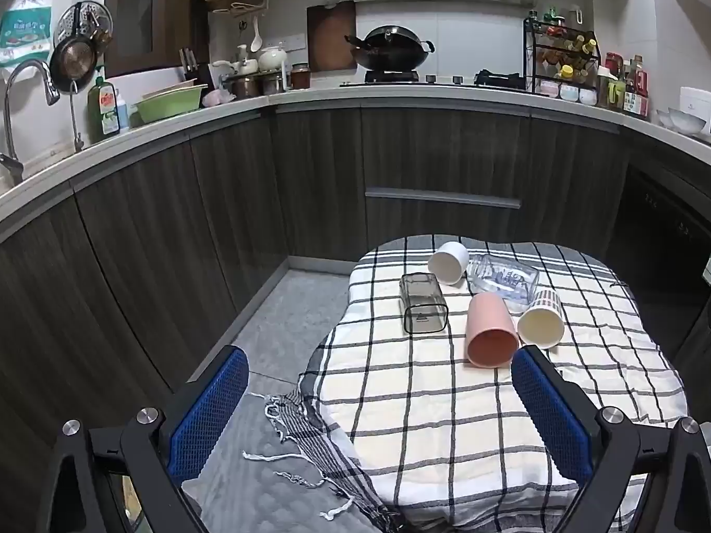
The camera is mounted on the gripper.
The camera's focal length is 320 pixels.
Measure the width of the white cup at <448, 264> from the image.
Options: 45 mm | 79 mm
79 mm

Which has the larger depth value, the white cup at <448, 264> or the pink cup at <492, 341>?
Options: the white cup | the pink cup
the white cup

So how far is the white cup at <448, 264> from the pink cup at <492, 341>?
Options: 270 mm | 191 mm | 383 mm
191 mm

